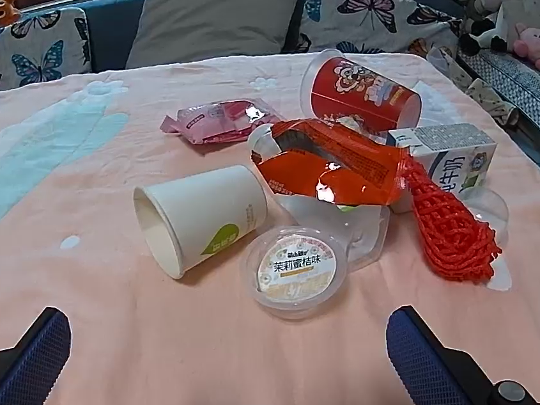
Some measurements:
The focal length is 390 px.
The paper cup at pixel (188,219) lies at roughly 262 mm from the camera.
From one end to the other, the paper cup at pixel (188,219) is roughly 103 mm.
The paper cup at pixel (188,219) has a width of 59 mm.
